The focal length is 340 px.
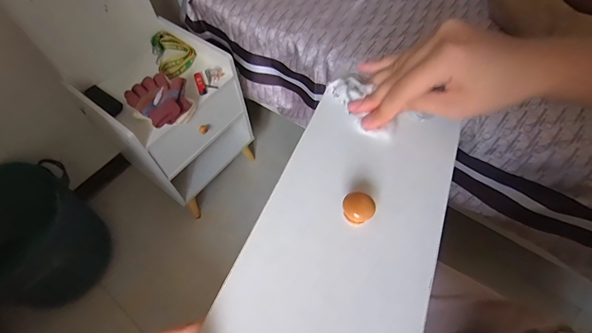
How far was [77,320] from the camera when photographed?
2.986 ft

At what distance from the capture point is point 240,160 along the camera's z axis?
3.888 feet

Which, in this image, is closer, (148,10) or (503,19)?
(503,19)

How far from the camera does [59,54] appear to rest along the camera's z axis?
0.784 meters

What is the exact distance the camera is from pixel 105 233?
1011 millimetres

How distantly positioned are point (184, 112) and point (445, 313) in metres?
0.655

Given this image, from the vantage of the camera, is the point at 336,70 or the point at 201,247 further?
the point at 201,247

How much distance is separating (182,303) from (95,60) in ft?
2.423

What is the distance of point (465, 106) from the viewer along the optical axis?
0.859ft

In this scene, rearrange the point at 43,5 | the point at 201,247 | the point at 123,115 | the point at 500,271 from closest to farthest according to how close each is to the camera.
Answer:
1. the point at 43,5
2. the point at 123,115
3. the point at 500,271
4. the point at 201,247

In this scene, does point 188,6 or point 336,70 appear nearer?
point 336,70

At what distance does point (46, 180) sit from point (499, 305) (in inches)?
41.42

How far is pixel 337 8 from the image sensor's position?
2.697 ft

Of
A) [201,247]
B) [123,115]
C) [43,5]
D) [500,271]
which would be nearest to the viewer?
[43,5]

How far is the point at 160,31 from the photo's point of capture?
0.949m

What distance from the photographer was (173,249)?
3.555 ft

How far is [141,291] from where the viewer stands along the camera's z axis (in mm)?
1017

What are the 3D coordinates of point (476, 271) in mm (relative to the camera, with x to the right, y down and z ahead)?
(537, 312, 1001)

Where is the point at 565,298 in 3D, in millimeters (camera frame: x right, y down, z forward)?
(740, 363, 920)

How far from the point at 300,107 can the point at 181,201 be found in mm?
449

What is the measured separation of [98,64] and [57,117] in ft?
0.676

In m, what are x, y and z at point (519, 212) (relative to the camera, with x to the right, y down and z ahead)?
(0.449, 0.093, 0.674)

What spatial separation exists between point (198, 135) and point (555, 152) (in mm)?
784
